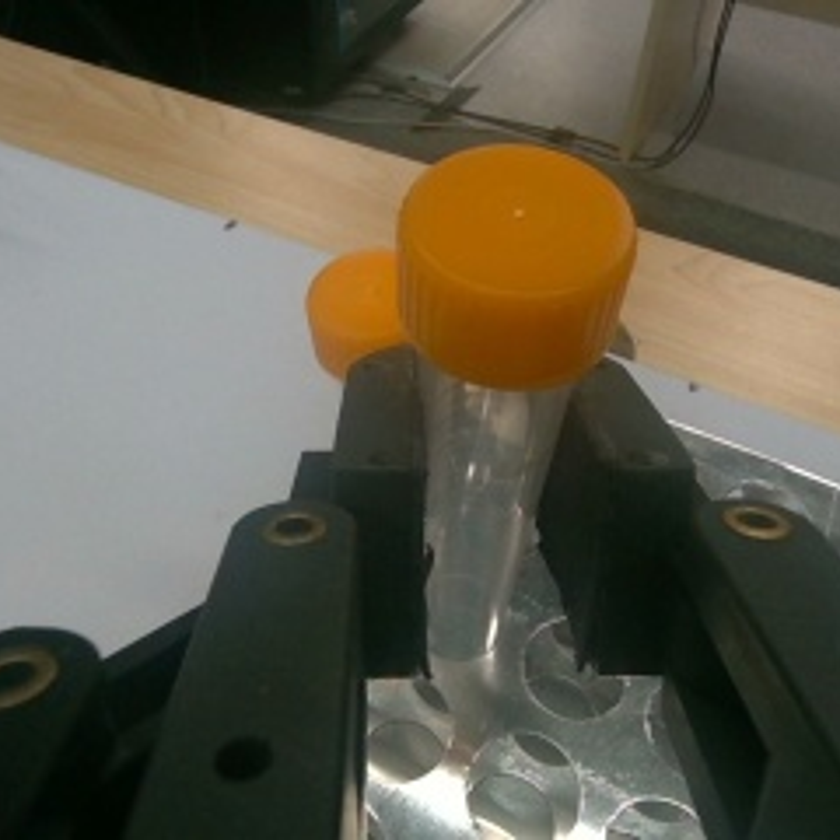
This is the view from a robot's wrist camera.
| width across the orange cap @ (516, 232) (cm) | 1.8 |
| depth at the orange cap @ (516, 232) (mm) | 59 |
